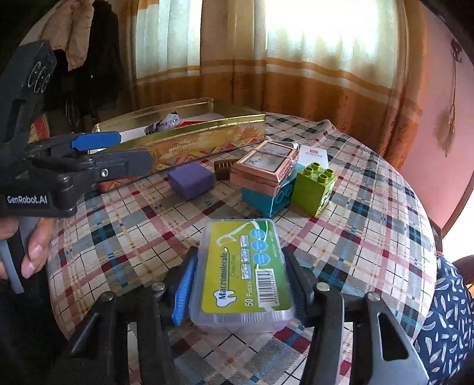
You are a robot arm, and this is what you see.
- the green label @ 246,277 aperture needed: 4.3 cm
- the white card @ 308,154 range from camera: 21.9 cm
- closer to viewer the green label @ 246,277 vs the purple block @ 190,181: the green label
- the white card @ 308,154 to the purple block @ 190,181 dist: 15.1 cm
